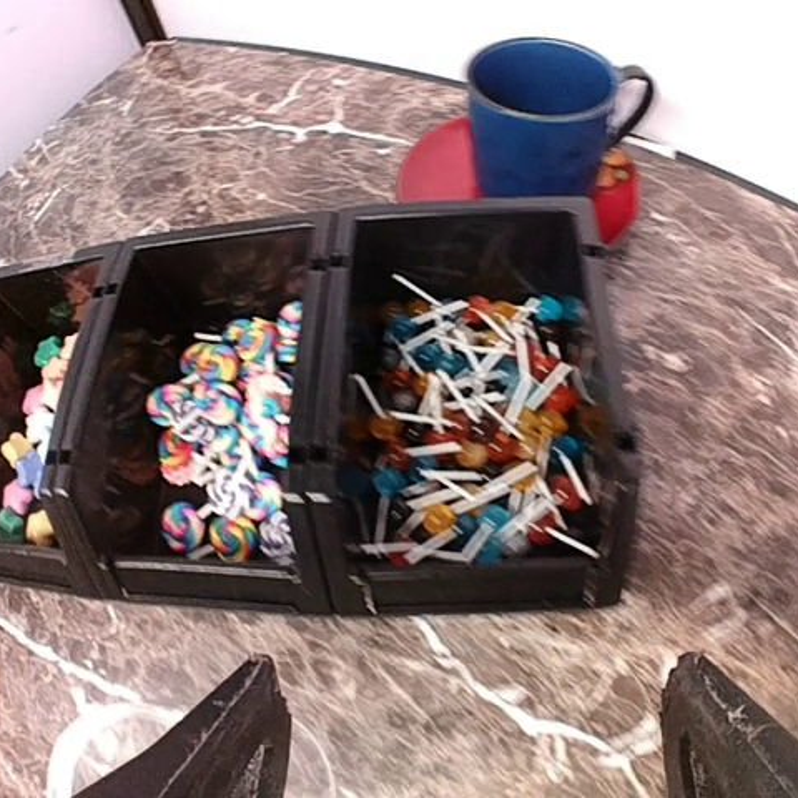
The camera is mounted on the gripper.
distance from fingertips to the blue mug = 33 cm
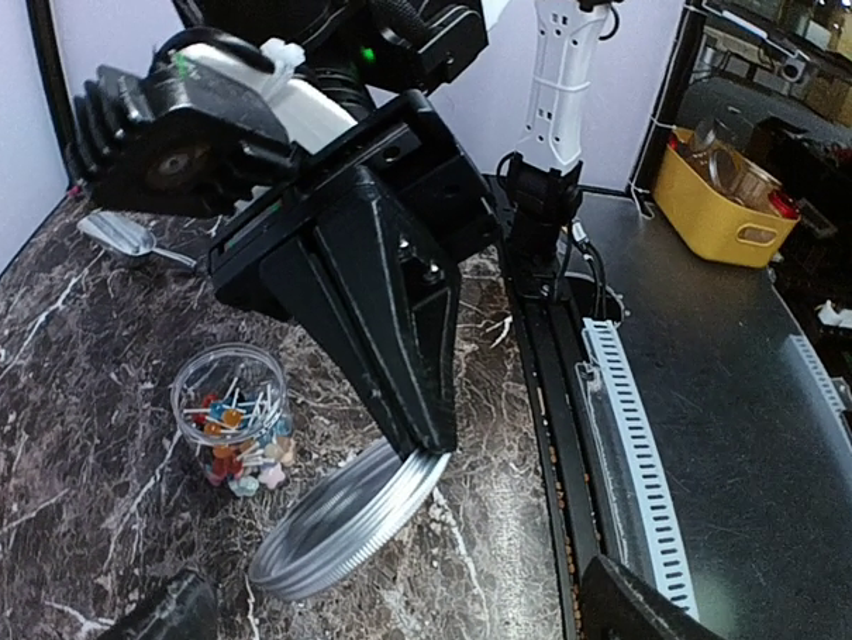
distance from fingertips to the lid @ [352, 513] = 4 cm
